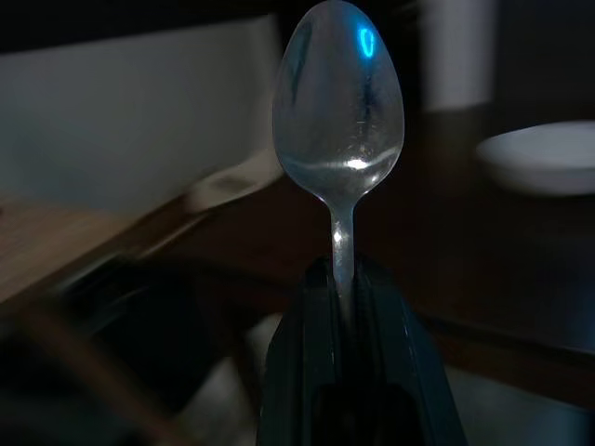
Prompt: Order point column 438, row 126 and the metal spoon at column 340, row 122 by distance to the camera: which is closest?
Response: I'd say the metal spoon at column 340, row 122.

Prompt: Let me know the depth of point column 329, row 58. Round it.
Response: Roughly 11 centimeters.

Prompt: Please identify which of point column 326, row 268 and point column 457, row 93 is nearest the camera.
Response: It looks like point column 326, row 268 is nearer.

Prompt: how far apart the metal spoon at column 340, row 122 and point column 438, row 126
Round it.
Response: They're about 82 centimeters apart.

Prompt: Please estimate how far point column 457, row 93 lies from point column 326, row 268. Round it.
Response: 99 centimeters or so.

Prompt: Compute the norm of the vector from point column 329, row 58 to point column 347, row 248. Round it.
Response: That's roughly 6 centimeters.

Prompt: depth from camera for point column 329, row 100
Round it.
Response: Maybe 11 centimeters.

